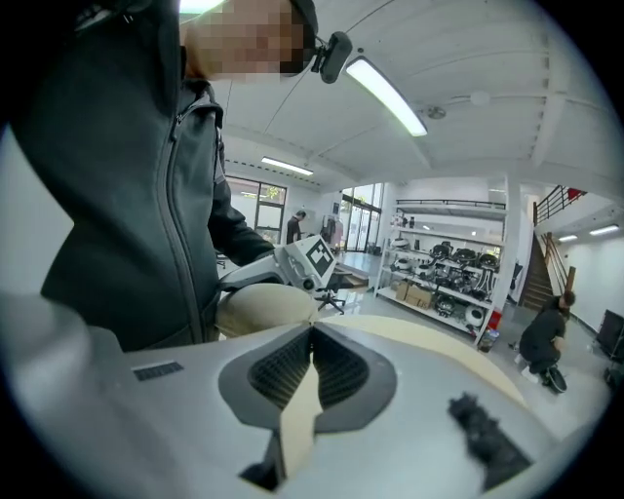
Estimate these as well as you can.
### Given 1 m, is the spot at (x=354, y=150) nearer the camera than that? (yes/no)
No.

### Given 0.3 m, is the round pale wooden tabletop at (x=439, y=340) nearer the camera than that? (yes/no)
No.

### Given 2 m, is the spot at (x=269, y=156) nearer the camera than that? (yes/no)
No.

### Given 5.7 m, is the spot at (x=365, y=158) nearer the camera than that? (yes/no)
Yes.

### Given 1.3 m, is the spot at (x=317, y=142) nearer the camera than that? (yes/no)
No.

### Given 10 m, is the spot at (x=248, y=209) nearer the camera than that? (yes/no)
Yes.

